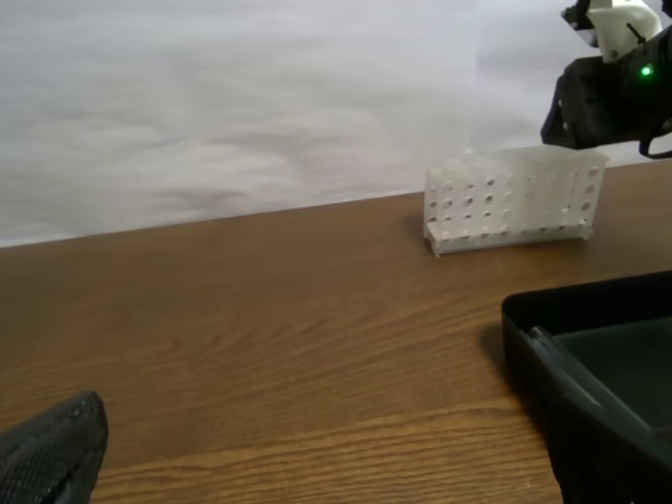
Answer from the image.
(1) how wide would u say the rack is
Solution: About 4.1 inches
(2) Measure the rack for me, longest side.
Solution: About 7.3 inches
